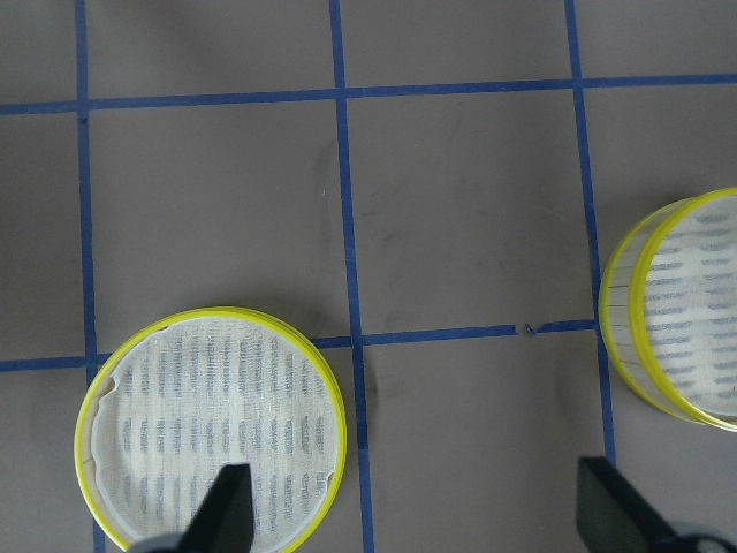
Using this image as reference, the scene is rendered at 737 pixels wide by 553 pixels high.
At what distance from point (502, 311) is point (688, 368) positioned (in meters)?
0.18

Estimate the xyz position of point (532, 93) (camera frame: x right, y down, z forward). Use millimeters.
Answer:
(156, -178, 529)

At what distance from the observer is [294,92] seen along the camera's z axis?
20.24 inches

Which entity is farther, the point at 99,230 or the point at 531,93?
the point at 531,93

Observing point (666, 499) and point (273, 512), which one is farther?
point (666, 499)

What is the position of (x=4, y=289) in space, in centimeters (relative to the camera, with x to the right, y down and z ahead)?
(-34.2, 1.5, 48.7)

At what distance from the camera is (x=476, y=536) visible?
19.76 inches

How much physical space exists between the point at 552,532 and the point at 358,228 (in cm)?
34.4

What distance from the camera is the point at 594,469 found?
13.6cm

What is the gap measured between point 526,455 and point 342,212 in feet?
0.96

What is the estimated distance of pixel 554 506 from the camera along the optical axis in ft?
1.67

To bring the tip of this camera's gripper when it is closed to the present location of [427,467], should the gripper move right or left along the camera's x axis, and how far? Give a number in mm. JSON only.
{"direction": "right", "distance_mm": 39}

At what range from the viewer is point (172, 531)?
1.516ft

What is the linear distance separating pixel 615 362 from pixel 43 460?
53.9cm

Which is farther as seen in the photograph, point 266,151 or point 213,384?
point 266,151

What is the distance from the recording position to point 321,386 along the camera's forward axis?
471 millimetres

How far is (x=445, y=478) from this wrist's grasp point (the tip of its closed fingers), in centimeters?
37.3

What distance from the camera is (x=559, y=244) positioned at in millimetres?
523

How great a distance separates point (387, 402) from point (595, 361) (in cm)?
20.8

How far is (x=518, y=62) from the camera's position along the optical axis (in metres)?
0.53

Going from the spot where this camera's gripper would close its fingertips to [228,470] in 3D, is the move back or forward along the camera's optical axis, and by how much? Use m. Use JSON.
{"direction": "back", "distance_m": 0.020}

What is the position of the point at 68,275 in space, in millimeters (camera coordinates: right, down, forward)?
(-284, 3, 491)

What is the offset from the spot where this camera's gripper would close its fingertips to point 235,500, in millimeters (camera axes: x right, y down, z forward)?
(-44, -6, -33)

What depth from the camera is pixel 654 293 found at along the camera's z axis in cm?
50.3

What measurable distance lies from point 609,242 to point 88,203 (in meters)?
0.50
